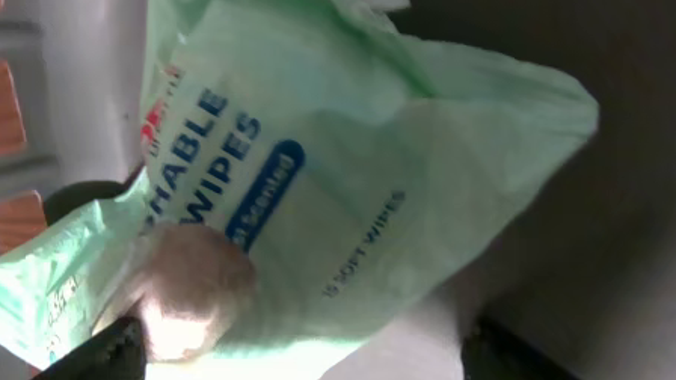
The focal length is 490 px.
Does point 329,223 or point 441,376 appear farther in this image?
point 441,376

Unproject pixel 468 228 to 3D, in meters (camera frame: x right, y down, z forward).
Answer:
(0.021, 0.006, 0.081)

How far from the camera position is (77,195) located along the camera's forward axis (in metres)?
0.11

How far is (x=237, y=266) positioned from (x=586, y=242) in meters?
0.06

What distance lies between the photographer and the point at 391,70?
0.257 ft

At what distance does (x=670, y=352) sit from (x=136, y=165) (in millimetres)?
113

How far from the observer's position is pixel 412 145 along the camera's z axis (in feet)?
0.26

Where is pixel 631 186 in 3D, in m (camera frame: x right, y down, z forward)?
(0.047, -0.001, 0.082)

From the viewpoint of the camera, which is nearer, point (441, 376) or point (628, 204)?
point (628, 204)

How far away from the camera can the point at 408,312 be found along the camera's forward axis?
0.338ft

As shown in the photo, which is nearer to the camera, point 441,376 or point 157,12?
point 157,12

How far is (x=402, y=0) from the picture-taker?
0.267 feet

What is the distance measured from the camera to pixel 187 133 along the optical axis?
0.266ft

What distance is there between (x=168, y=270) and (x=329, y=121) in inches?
1.54

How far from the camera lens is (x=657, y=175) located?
8.0 cm

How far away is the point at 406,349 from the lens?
106mm

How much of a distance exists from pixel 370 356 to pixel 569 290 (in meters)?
0.04

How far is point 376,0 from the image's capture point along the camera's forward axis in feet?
0.27

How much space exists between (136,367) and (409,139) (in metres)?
0.07

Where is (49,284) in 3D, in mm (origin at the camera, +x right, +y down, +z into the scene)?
(-63, 21, 103)

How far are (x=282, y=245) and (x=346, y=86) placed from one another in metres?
0.03
